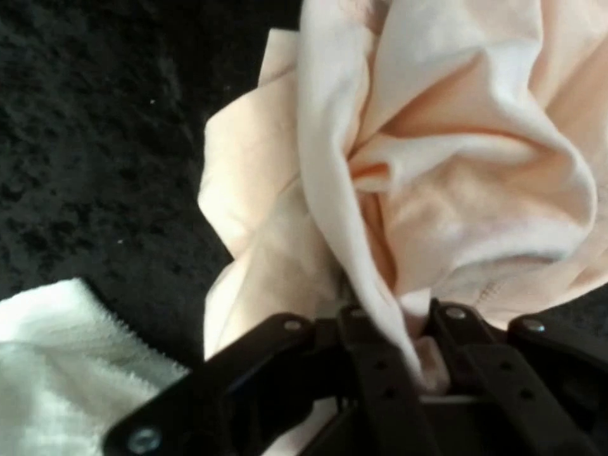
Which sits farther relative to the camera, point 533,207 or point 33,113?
point 33,113

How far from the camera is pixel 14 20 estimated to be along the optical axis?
212 millimetres

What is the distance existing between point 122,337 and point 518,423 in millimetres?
197

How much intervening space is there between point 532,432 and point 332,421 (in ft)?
0.116

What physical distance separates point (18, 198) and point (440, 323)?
20.9 centimetres

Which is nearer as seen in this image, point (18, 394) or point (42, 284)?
point (18, 394)

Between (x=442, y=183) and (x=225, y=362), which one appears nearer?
(x=225, y=362)

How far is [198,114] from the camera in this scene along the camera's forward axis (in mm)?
216

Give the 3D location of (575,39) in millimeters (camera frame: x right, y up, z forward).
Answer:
(86, 60, 150)

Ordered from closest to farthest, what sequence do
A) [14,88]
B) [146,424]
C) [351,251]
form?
[146,424] < [351,251] < [14,88]

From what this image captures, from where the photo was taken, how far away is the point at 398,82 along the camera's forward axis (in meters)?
0.143

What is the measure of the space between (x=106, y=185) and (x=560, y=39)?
19.7 cm

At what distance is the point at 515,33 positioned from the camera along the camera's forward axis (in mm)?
141

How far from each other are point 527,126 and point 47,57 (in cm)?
20.6

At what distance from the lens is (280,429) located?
0.381 ft

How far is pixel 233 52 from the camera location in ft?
0.689

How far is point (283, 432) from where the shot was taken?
11.6cm

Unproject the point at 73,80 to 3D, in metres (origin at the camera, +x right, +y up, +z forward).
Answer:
(-0.108, 0.069, 0.216)

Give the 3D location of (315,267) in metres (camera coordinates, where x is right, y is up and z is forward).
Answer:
(0.004, -0.013, 0.153)

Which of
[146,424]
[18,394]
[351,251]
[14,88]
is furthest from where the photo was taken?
[14,88]

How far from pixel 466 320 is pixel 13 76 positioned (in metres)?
0.224

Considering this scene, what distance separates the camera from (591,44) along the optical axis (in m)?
0.150

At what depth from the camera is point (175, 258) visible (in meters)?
0.231
